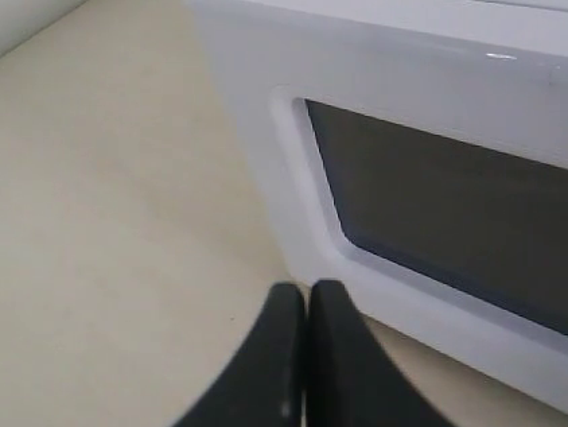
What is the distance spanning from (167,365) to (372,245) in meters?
0.182

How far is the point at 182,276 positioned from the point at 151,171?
0.151m

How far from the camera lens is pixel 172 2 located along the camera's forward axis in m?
0.926

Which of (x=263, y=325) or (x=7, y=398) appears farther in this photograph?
(x=7, y=398)

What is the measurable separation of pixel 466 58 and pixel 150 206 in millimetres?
436

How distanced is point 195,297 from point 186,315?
1.7 centimetres

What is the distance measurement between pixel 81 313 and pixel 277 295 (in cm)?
47.9

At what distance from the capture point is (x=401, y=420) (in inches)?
3.01

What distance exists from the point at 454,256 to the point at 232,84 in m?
0.153

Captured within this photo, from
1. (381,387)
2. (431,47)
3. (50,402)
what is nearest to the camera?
(381,387)

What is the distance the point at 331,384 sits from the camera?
8.8cm

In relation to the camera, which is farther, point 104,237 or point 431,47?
point 104,237

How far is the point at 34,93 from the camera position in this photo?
837mm

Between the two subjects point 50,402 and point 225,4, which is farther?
point 50,402

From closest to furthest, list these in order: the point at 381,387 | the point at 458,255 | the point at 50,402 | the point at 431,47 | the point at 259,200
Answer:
the point at 381,387, the point at 431,47, the point at 458,255, the point at 50,402, the point at 259,200

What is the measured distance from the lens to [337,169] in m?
0.381

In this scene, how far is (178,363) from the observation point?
0.495 meters

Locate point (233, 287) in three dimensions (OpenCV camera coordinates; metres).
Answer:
(-0.039, 0.058, 0.530)

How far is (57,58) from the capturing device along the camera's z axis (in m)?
0.891

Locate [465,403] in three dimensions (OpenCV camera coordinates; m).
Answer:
(0.111, 0.115, 0.416)

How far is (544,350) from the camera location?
1.131 ft

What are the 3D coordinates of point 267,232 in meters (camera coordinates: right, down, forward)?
(-0.014, 0.016, 0.562)

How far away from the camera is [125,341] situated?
522 millimetres
